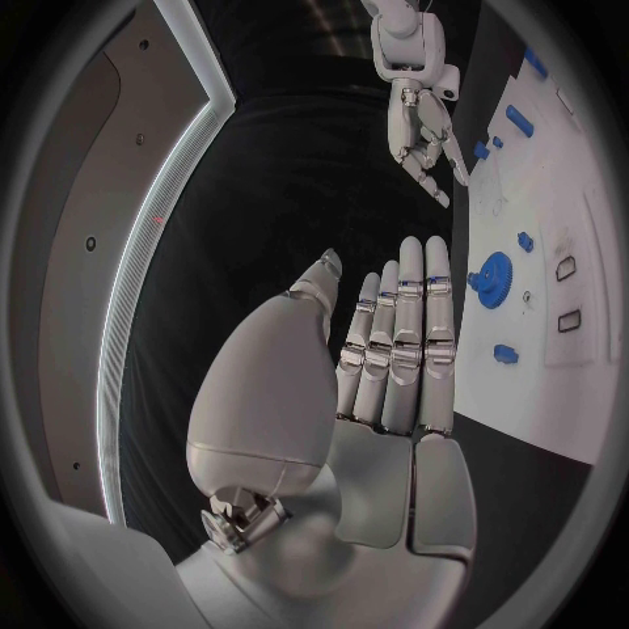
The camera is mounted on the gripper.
What's the distance between the point at (167, 267) and the point at (262, 215)? (Unit: cm) Answer in a sentence.

The vector from the point at (167, 267) to the point at (262, 215) has a length of 62.2 centimeters.

Report the depth value at the point at (236, 283). (Unit: cm) Answer in a sentence.

The distance between the lens and the point at (236, 283) is 66.9 centimeters.

between the point at (237, 146) and the point at (178, 349) which is further from camera
Answer in a sentence.

Of the point at (237, 146) and the point at (178, 349), the one with the larger depth is the point at (237, 146).

Estimate the distance from the camera to the point at (332, 232). (Unit: cm) Answer in a sentence.

The estimated depth of the point at (332, 232) from the camera is 65.7 centimeters.

What's the z-distance of the point at (167, 267) from the camera? (Unit: cm) Answer in a sentence.

The distance from the camera to the point at (167, 267) is 77.9 centimeters.

is the point at (367, 142) further away than 200 centimeters from cam
(yes/no)

no

I'd like the distance from the camera to the point at (262, 215). (Unit: cm) Answer in a sentence.

The image puts the point at (262, 215) at a depth of 71.3 centimeters.

The point at (237, 146) from the point at (178, 349), distance? (Unit: cm) Answer in a sentence.

The point at (237, 146) and the point at (178, 349) sit about 100.9 centimeters from each other.

